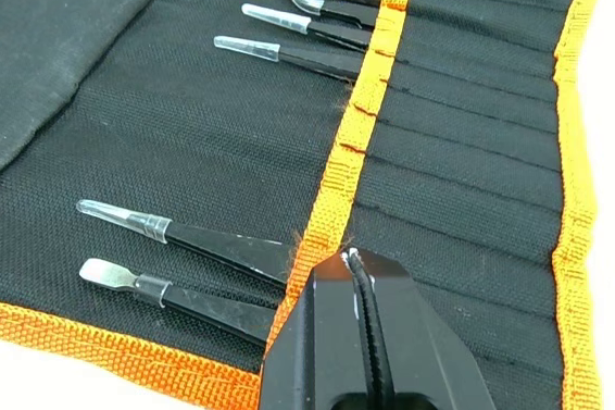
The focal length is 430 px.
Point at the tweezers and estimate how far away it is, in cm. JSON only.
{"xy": [343, 36], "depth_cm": 16.2}
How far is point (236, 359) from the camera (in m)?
0.101
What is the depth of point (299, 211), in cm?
12.1
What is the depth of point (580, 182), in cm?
13.1
